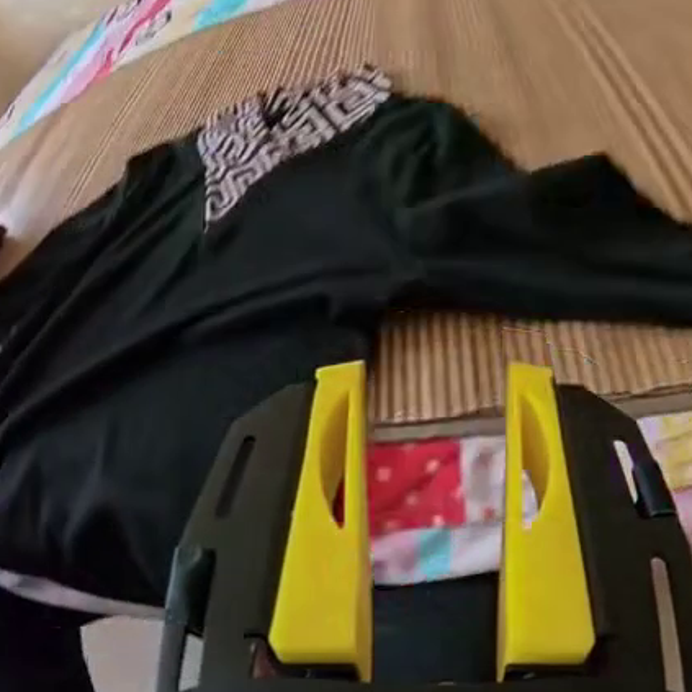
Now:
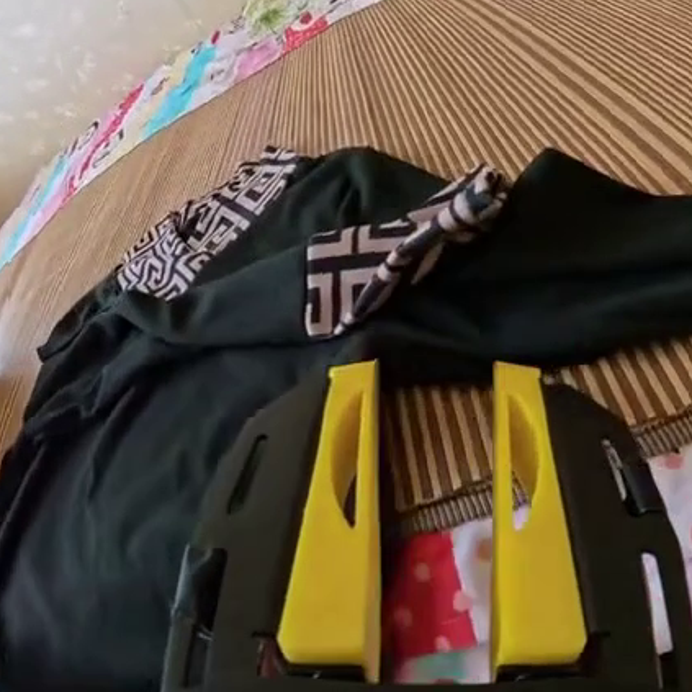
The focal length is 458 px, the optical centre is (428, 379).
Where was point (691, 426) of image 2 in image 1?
[647, 405]
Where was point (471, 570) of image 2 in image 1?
[467, 472]
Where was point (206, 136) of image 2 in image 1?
[266, 42]
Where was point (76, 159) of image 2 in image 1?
[114, 30]
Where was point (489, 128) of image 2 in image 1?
[541, 113]
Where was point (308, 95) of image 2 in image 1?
[376, 29]
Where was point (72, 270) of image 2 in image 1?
[112, 147]
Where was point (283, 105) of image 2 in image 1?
[350, 32]
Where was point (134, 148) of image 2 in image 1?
[185, 36]
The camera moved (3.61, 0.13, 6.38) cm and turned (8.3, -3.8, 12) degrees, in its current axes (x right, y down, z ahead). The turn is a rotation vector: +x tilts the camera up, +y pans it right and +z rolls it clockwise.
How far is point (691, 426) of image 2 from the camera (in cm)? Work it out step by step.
In image 1: (647, 405)
Lens distortion: too large to triangulate
Depth by eye ~ 18.2 cm
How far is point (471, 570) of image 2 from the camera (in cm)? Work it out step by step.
In image 1: (467, 472)
Lens distortion: too large to triangulate
Depth by eye ~ 19.2 cm
